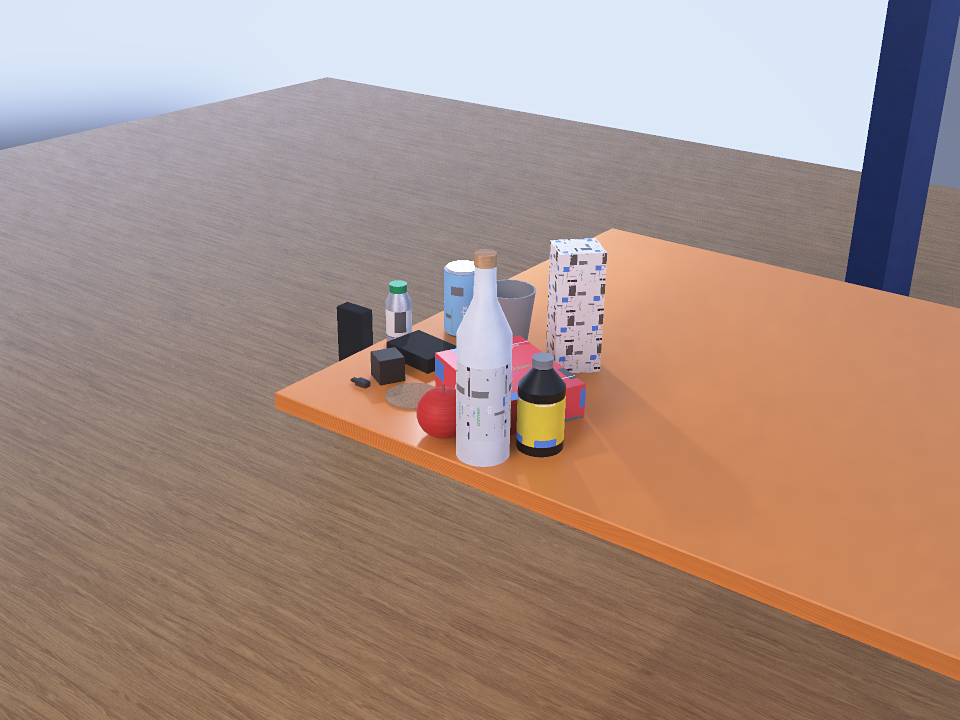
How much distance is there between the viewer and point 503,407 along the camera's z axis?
158.4 centimetres

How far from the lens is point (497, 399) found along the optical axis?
1.57 metres

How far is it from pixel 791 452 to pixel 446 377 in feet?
1.73

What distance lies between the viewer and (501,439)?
160.3 cm

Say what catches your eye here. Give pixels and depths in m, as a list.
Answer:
- coaster [407, 395]: 1.798 m
- bottle [398, 311]: 1.945 m

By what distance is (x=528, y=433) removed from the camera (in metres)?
1.63

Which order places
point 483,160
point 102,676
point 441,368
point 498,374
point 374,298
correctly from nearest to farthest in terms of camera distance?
point 498,374 → point 441,368 → point 102,676 → point 374,298 → point 483,160

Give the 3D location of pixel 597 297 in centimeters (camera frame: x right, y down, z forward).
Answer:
(18.6, -9.9, 183.5)

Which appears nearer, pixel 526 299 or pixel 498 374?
pixel 498 374

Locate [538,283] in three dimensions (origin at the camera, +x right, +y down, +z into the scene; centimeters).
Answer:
(11.4, -14.9, 225.1)

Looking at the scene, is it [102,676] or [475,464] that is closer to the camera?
[475,464]

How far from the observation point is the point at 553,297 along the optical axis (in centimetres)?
185.7

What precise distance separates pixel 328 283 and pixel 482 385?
9.498ft

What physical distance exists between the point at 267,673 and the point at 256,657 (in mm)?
59

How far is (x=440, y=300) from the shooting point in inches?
166.72

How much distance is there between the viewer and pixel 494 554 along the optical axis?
9.101ft

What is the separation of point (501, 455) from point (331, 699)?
0.94 metres

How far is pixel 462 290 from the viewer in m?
1.97
